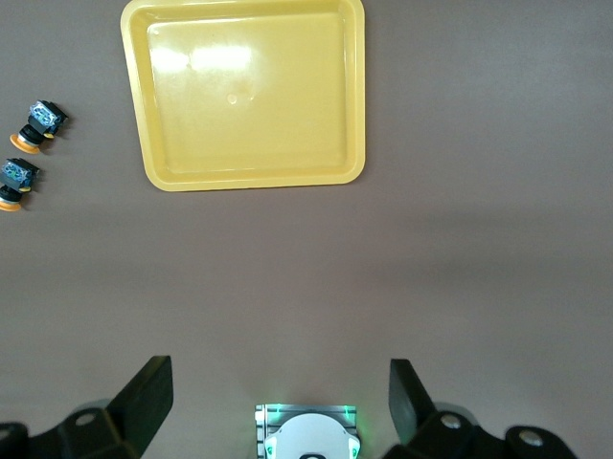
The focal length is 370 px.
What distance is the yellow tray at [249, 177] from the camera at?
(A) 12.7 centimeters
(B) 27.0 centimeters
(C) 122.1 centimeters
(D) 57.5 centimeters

D

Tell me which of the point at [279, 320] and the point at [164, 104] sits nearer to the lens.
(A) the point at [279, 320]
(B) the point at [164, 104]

B

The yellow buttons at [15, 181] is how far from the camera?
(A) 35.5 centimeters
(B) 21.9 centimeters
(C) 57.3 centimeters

C

